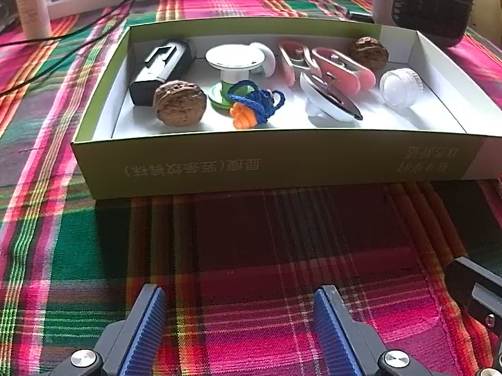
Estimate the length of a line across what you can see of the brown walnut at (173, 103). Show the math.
Real size ≈ 2.9 cm
Edge pixels: (153, 103), (206, 103)
Apparent size = 206 − 153 = 53 px
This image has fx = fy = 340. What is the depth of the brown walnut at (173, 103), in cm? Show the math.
Distance from the camera = focal length × real size ÷ apparent size = 340 × 2.9 ÷ 53 = 18.6 cm
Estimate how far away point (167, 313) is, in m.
0.123
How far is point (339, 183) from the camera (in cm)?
16.0
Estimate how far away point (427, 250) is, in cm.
14.1
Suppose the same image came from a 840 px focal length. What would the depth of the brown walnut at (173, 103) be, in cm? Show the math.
Distance from the camera = focal length × real size ÷ apparent size = 840 × 2.9 ÷ 53 = 46.0 cm
